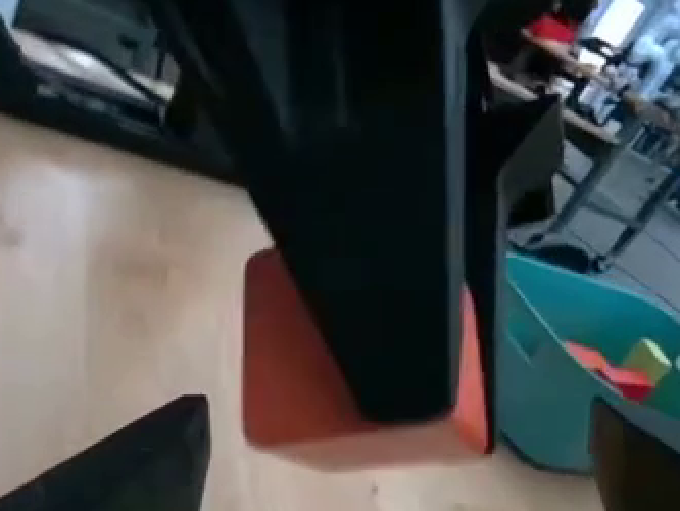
A string stretched from pixel (529, 152) to pixel (154, 368) would measure 0.24 metres.
Pixel (374, 184) lies at a distance from pixel (658, 148) of about 4.52 metres.
The image puts pixel (529, 152) at a depth of 0.14 metres.
Pixel (658, 148) appears at a camera distance of 4.11 metres.
Looking at pixel (154, 368) and pixel (374, 184), what sits nearer the lens is pixel (374, 184).
